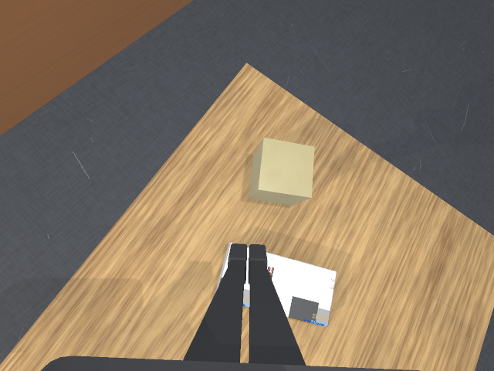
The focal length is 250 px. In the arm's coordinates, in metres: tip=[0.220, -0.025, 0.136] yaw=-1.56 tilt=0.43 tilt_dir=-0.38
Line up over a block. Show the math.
Block: at (282, 172)
Spot straight below the gripper: (230, 250)
Gap right in the image ≈ 0.043 m
Gap up in the image ≈ 0.073 m
Image right, in the arm's axes = (cos(yaw), sin(yaw)) = (cos(-1.56), sin(-1.56)) = (0.011, -1.000)
Image up, in the arm's axes = (-sin(yaw), cos(yaw)) = (1.000, 0.011)
Move = gap right × image right + gap up × image up = 0.043 × (0.011, -1.000) + 0.073 × (1.000, 0.011) = (0.073, -0.042) m
Goal = tip + move = (0.220, -0.025) + (0.073, -0.042) = (0.293, -0.067) m
Distance to move = √(0.073² + (-0.042)²) = 0.084 m
Lined up before the move (within 0.02 m)? 0.084 ≥ 0.02, so no
